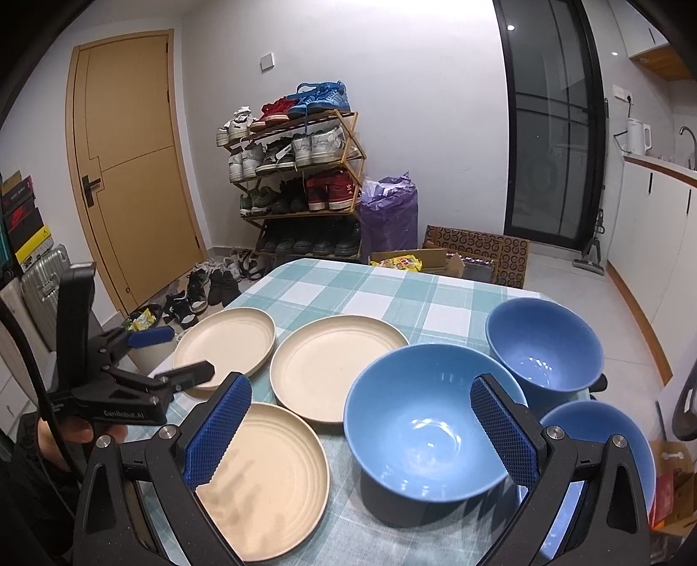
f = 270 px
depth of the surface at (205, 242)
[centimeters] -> Somewhere near 195.0 cm.
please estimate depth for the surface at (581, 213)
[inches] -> Around 51.3 in.
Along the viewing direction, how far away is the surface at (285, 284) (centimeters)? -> That's 59.4 cm.
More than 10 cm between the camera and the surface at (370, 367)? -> Yep
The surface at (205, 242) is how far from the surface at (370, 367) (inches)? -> Close to 87.4 in.
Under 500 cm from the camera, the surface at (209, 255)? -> Yep
